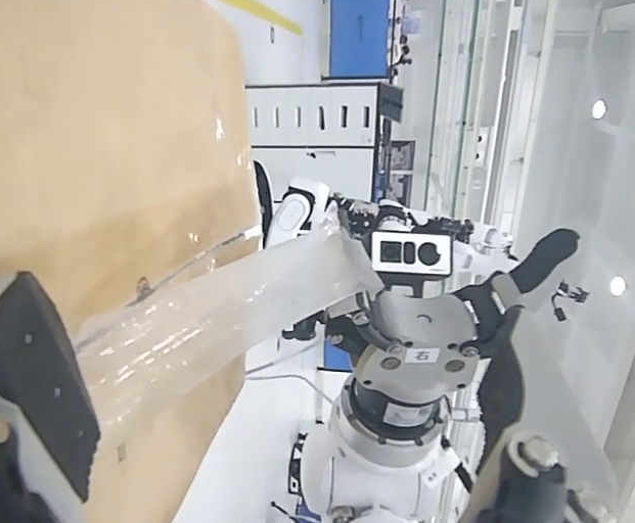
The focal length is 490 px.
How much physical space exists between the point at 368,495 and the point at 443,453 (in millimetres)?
62

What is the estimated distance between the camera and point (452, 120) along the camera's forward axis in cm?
749.5

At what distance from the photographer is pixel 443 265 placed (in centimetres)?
37.2

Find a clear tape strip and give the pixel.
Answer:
[210, 322]

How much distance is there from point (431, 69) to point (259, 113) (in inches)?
199.39

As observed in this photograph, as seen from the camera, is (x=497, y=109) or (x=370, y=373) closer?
(x=370, y=373)

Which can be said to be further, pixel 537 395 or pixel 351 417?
pixel 351 417

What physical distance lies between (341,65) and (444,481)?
22.012 ft

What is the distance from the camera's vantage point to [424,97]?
742.2 centimetres

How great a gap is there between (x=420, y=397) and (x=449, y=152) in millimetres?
7758

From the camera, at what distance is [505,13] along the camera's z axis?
7016mm

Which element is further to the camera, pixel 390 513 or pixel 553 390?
pixel 390 513

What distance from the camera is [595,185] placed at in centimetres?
727.1

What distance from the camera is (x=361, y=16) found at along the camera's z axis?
636.0cm

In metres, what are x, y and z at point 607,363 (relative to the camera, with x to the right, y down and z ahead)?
(4.136, 1.466, 7.277)

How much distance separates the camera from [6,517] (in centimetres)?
6.3

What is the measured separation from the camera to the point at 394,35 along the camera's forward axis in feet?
21.840

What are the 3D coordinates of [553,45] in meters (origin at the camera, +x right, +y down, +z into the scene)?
(3.146, -2.897, 6.961)
